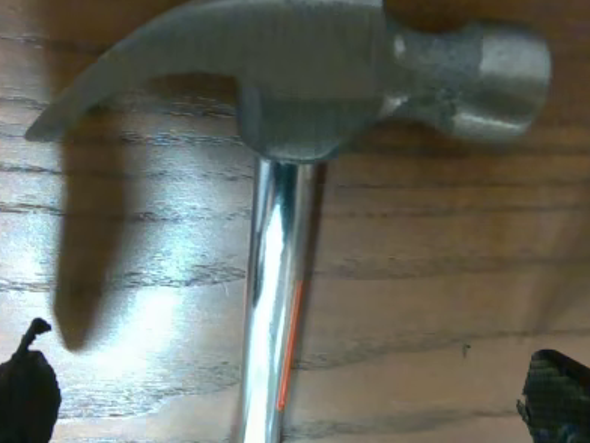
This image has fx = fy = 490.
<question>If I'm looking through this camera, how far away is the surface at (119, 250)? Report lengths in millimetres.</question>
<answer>91 millimetres</answer>
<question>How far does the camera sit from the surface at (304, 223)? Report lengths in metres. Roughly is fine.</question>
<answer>0.09 metres</answer>
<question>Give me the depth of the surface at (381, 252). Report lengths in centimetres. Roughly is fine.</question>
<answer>9 centimetres</answer>
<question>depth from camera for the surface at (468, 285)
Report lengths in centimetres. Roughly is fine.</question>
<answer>10 centimetres</answer>
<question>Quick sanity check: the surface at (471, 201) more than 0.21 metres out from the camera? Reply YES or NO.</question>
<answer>NO</answer>
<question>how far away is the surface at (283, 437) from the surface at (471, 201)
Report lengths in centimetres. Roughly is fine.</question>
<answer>7 centimetres</answer>
